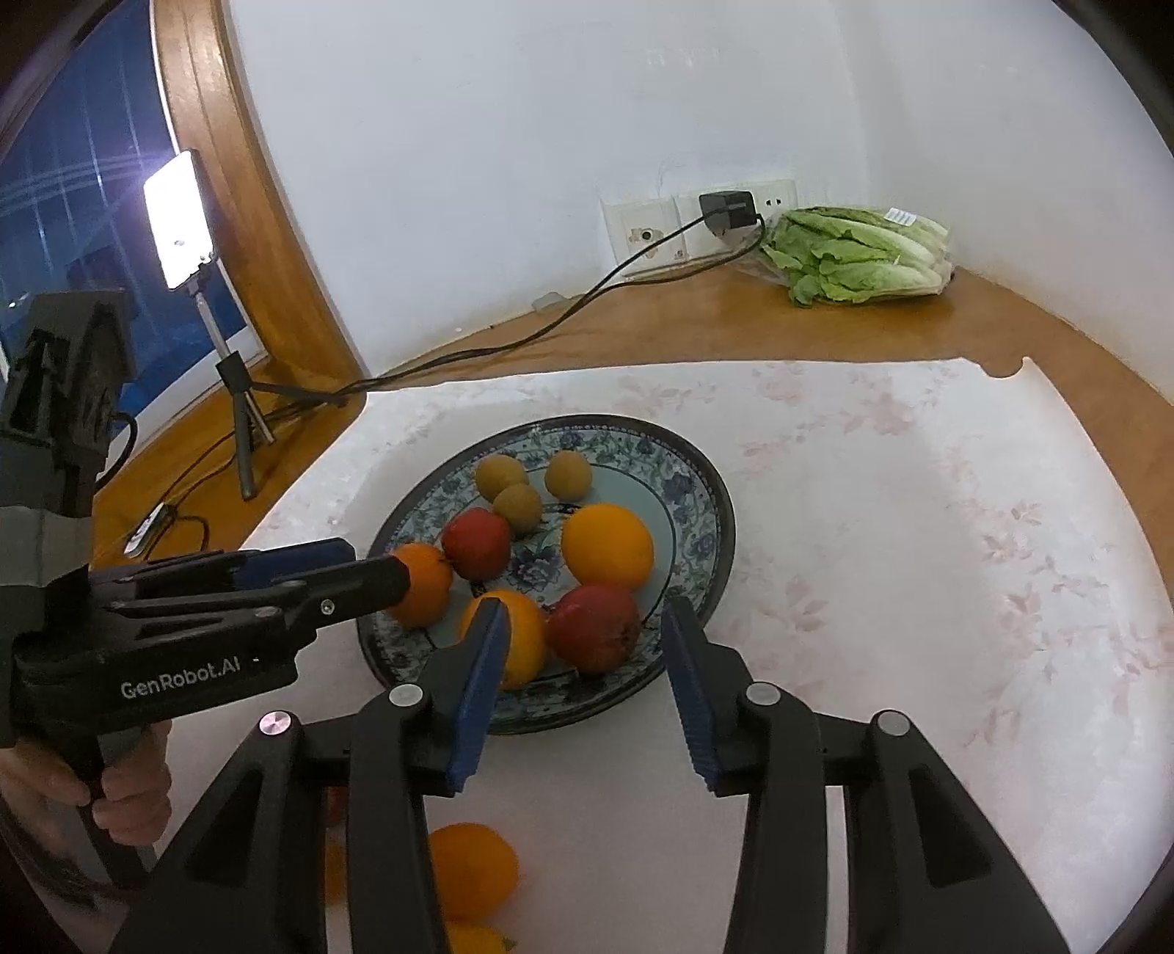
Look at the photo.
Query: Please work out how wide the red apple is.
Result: 3.1 cm
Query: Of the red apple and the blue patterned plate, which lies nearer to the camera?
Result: the red apple
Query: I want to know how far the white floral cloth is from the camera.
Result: 13.9 cm
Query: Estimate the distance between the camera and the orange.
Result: 9.5 cm
